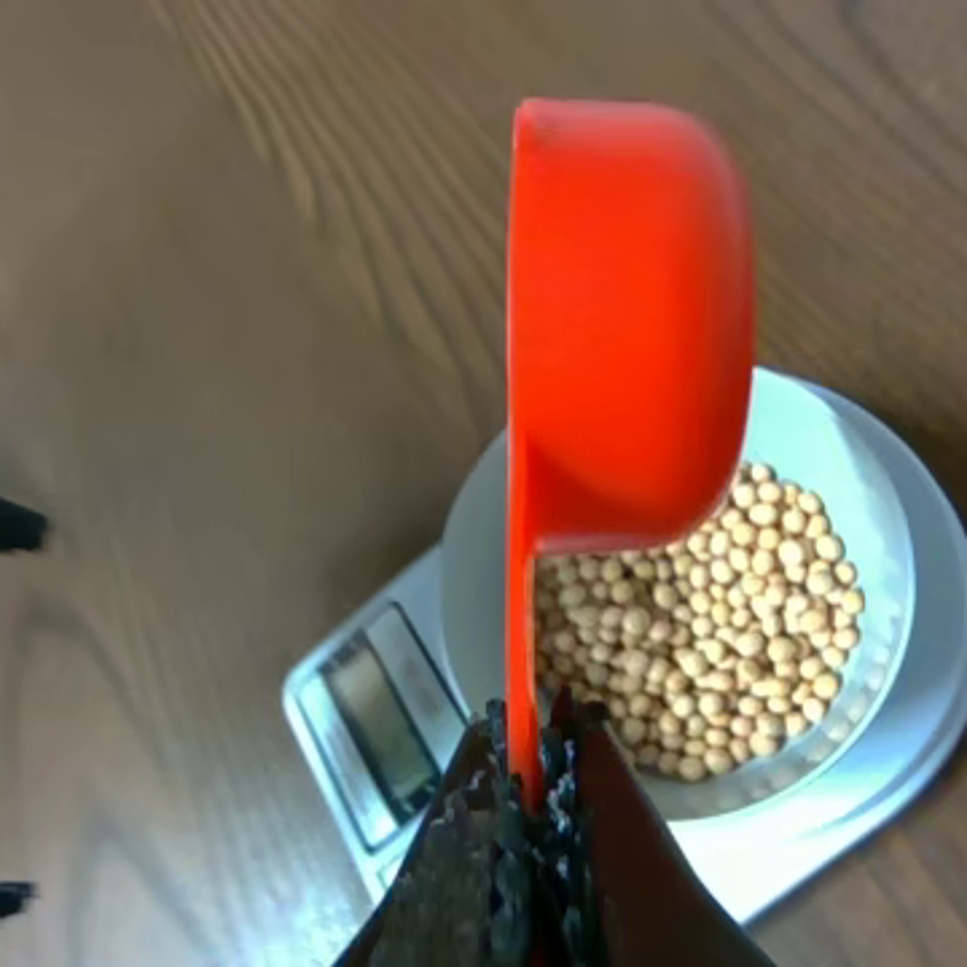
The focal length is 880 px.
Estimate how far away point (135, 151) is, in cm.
49.7
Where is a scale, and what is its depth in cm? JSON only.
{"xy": [374, 710], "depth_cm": 30.3}
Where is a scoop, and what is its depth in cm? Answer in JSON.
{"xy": [632, 245], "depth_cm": 9.4}
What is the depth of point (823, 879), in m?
0.251
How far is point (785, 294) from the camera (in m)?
0.318
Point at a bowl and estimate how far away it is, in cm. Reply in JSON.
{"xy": [799, 439], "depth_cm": 22.1}
